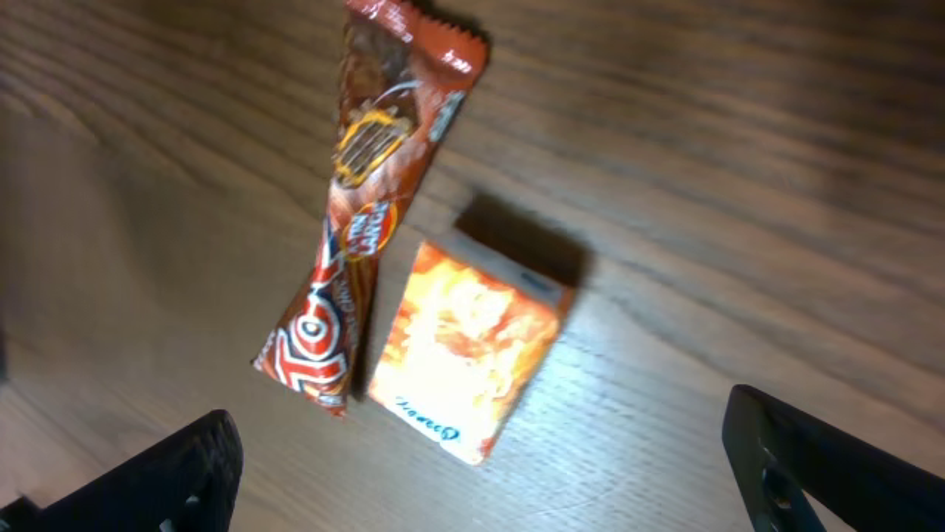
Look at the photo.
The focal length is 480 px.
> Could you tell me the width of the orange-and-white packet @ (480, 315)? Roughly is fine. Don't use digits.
two inches
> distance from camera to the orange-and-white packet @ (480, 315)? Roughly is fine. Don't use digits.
six inches
